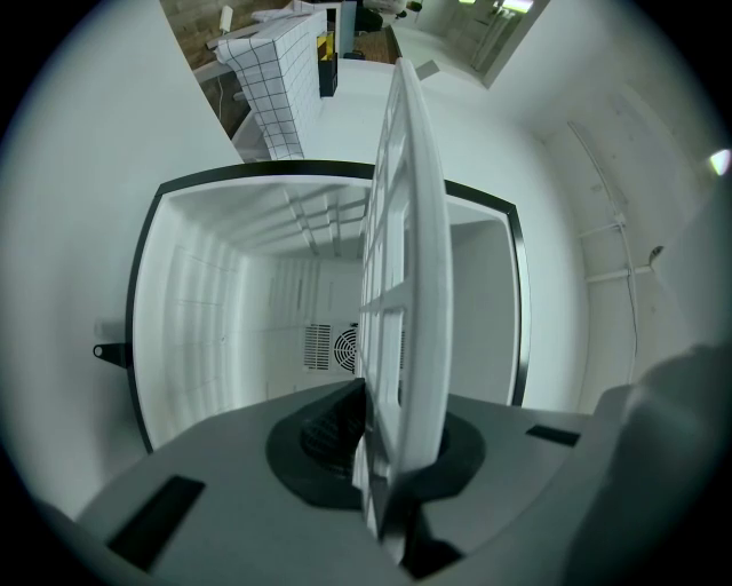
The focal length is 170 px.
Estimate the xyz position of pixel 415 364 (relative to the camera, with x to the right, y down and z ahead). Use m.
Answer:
(0.013, 0.019, 0.043)

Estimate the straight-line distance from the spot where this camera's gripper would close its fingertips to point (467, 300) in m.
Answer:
0.182

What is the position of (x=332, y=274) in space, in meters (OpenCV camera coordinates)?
(-0.067, -0.041, 0.336)

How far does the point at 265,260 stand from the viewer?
323 mm

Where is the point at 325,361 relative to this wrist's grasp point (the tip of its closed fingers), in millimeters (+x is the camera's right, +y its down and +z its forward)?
(-87, 75, 208)

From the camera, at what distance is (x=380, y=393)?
80 millimetres

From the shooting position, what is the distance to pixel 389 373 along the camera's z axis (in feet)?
0.261

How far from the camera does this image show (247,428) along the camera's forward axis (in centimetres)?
4.7

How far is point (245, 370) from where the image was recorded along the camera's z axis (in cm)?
29.8

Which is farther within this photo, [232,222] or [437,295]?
[232,222]

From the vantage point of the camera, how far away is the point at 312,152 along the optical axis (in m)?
0.801

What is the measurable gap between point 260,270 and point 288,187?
0.237m

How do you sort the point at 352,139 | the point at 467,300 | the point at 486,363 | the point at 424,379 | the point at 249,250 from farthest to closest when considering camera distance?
the point at 352,139 → the point at 249,250 → the point at 467,300 → the point at 486,363 → the point at 424,379

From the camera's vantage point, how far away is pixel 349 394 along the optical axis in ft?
0.298

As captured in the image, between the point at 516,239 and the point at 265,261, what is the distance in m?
0.416

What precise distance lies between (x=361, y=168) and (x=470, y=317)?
0.223 m

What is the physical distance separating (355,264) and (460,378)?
0.270m

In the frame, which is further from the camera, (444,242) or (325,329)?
(325,329)

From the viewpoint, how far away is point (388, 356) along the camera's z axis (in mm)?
80

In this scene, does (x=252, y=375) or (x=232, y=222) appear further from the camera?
(x=252, y=375)

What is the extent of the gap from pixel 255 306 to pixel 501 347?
40.9 cm

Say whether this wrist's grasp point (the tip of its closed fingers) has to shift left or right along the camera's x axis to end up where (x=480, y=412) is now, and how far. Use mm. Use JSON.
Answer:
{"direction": "right", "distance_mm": 39}

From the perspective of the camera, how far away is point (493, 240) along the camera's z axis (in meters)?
0.177

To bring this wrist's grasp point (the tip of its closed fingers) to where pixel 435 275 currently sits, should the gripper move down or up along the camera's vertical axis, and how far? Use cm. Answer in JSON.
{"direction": "up", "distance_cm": 5.9}

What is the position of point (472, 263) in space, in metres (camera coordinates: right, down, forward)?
(0.145, -0.042, 0.211)

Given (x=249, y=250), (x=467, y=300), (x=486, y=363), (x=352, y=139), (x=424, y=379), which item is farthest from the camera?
(x=352, y=139)

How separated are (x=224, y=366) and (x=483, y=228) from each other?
18.79 inches
